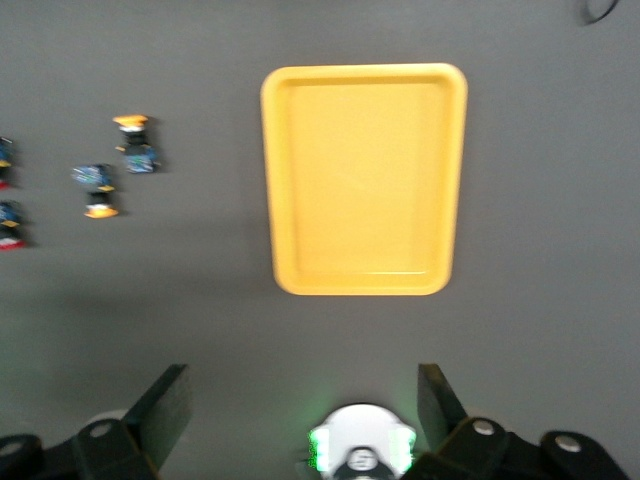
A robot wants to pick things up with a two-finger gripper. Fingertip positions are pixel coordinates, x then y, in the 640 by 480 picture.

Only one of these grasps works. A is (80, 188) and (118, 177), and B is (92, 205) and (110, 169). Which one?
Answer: A

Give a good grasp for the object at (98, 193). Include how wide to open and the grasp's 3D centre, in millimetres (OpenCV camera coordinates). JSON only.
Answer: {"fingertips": [[85, 192], [117, 186]], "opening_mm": 56, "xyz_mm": [-345, -81, 598]}

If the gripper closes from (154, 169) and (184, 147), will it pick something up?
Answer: No

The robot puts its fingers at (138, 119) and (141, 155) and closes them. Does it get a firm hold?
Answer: No

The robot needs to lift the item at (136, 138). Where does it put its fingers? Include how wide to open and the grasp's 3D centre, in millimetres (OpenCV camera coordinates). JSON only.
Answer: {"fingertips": [[120, 145], [158, 143]], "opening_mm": 58, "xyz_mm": [-272, -144, 570]}

